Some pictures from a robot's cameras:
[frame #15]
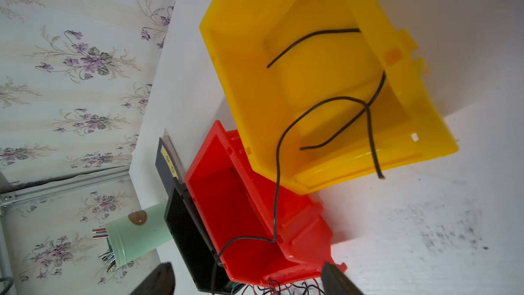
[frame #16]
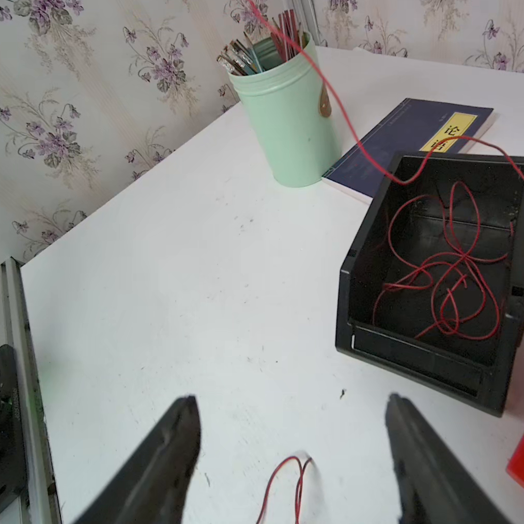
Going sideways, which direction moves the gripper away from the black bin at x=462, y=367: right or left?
left
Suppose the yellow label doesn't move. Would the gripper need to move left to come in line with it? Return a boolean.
false
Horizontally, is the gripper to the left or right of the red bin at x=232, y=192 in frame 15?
right
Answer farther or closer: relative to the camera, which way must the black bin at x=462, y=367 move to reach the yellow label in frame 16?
farther
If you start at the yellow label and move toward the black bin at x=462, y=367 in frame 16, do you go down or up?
down
